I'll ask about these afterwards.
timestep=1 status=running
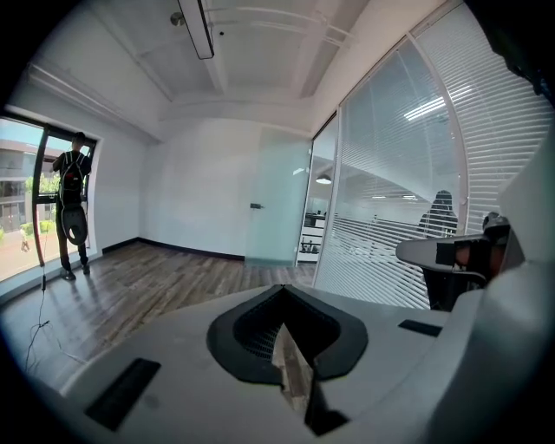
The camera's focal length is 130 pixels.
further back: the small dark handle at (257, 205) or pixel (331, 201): the small dark handle at (257, 205)
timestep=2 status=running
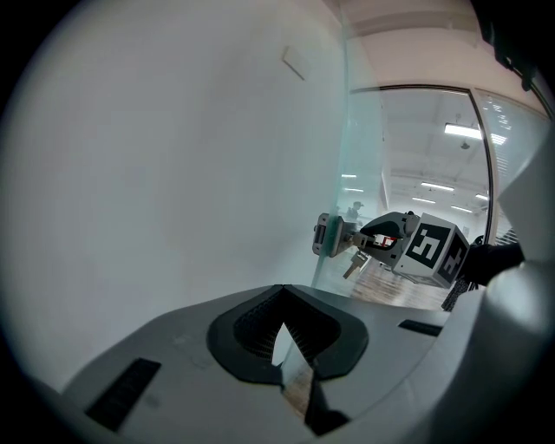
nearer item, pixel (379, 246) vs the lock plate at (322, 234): the lock plate at (322, 234)
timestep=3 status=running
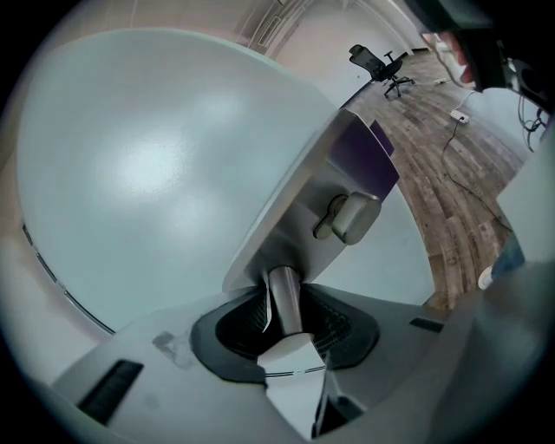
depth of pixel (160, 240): 44 cm
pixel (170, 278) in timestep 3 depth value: 42 cm
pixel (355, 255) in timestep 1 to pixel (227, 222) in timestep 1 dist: 189 cm
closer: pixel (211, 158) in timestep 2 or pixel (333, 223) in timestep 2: pixel (211, 158) in timestep 2
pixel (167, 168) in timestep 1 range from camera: 183 cm
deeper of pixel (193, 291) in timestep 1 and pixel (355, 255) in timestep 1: pixel (193, 291) in timestep 1
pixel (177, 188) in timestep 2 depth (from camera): 13 cm
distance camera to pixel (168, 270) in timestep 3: 43 cm
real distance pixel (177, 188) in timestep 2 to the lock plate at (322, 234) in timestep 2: 20 cm
